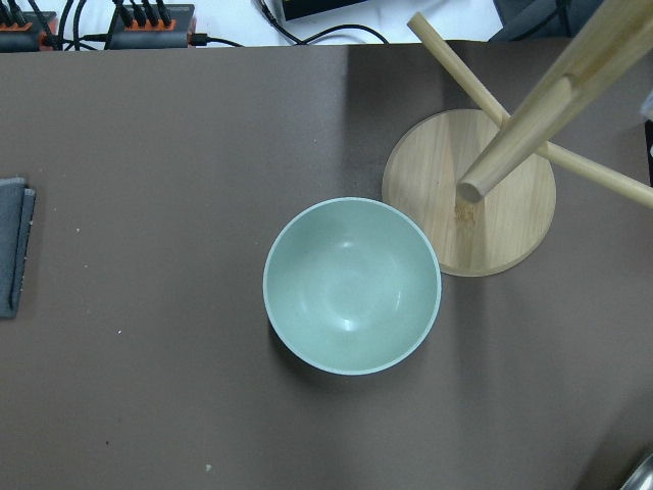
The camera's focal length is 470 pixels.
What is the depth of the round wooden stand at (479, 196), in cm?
40.7
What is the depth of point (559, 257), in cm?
40.9
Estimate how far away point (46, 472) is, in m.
0.395
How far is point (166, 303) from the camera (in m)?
0.415
